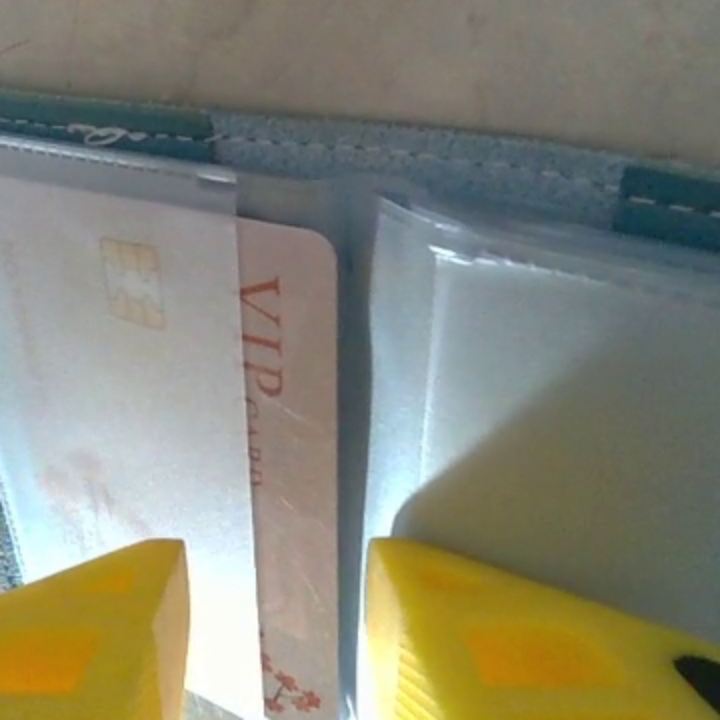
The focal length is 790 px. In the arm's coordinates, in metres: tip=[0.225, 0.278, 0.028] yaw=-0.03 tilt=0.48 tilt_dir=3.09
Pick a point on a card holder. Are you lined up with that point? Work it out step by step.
Card holder: pixel (657, 425)
Where the gripper would land: (306, 531)
Offset right in the image ≈ 0.036 m
Offset up in the image ≈ 0.028 m
Image right, in the arm's axes = (cos(yaw), sin(yaw)) = (cos(-0.03), sin(-0.03)) = (1.000, -0.030)
Image up, in the arm's axes = (-sin(yaw), cos(yaw)) = (0.030, 1.000)
Move = offset right × image right + offset up × image up = 0.036 × (1.000, -0.030) + 0.028 × (0.030, 1.000) = (0.037, 0.027) m
Target = tip + move = (0.225, 0.278) + (0.037, 0.027) = (0.262, 0.305) m
Distance to move = √(0.037² + 0.027²) = 0.046 m
Lined up (within 0.02 m)? 0.046 ≥ 0.02, so no
